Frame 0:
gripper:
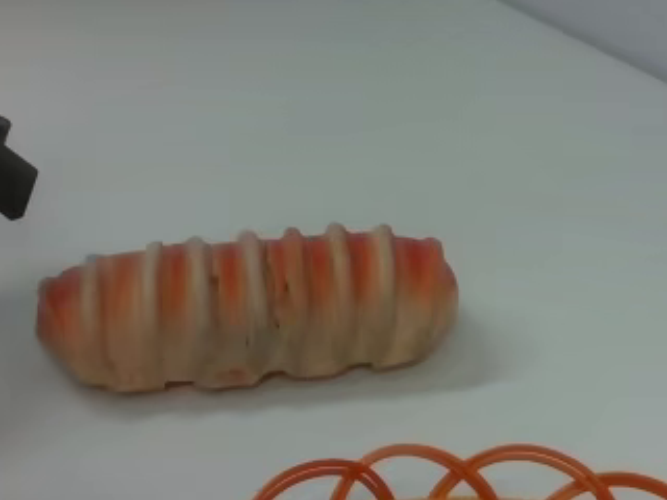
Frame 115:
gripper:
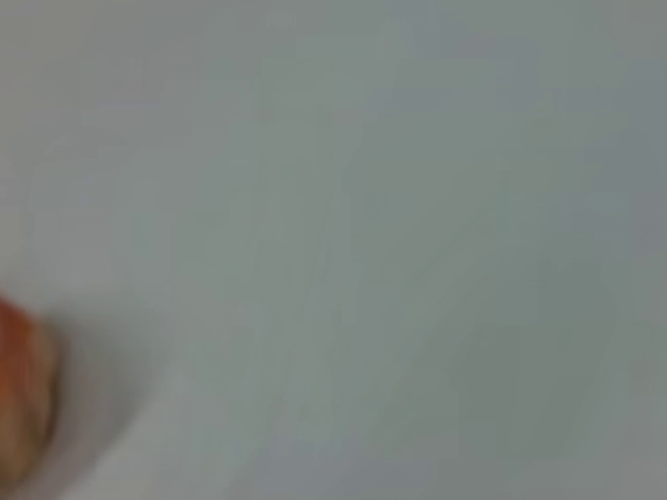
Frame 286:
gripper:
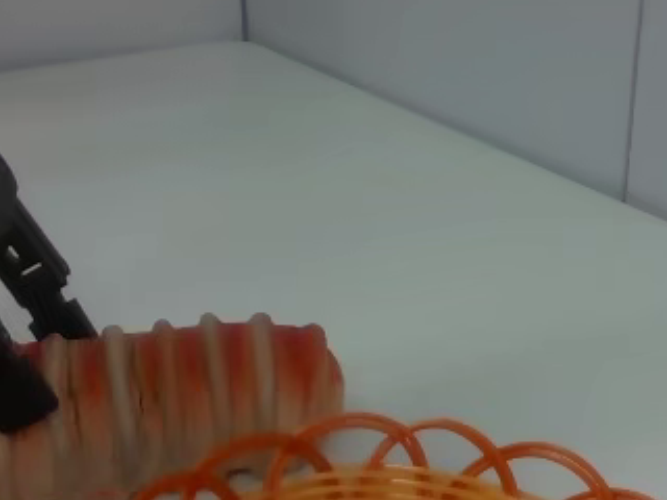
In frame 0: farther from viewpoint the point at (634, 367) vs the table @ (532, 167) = the table @ (532, 167)
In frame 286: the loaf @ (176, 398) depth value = 39.7 cm
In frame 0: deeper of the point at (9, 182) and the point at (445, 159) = the point at (445, 159)
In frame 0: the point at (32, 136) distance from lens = 64.2 cm
